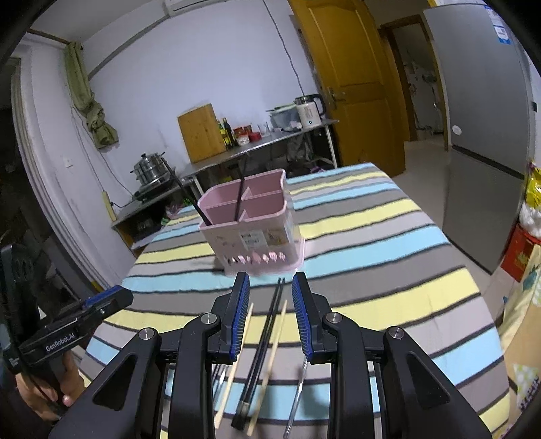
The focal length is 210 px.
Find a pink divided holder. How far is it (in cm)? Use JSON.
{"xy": [250, 233], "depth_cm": 30.2}
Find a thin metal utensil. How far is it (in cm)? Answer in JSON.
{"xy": [299, 388], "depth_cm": 17.5}
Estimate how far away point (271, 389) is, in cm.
18.2
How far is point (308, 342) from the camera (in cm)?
6.9
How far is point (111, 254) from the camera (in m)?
1.154
